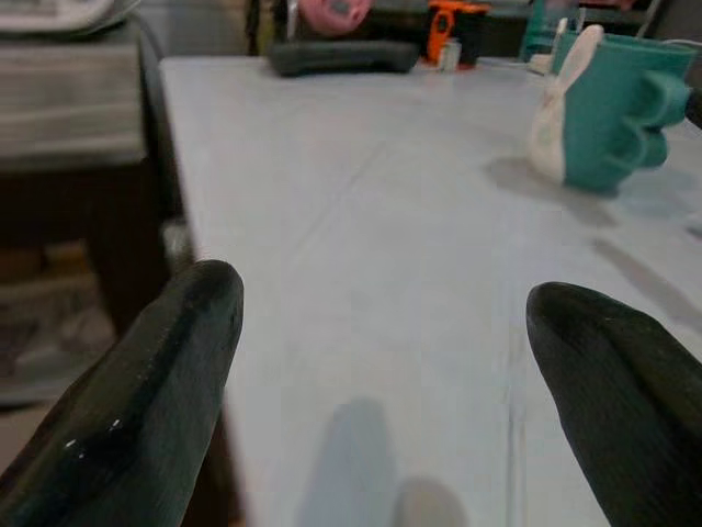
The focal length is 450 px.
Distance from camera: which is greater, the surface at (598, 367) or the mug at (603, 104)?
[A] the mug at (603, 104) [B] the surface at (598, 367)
[A]

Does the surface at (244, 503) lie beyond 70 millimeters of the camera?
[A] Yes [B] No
[A]

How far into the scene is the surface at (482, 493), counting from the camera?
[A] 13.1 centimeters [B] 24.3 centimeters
[A]

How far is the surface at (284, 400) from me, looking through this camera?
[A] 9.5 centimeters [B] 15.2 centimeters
[B]

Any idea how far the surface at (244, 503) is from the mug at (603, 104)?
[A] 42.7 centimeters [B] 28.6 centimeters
[B]

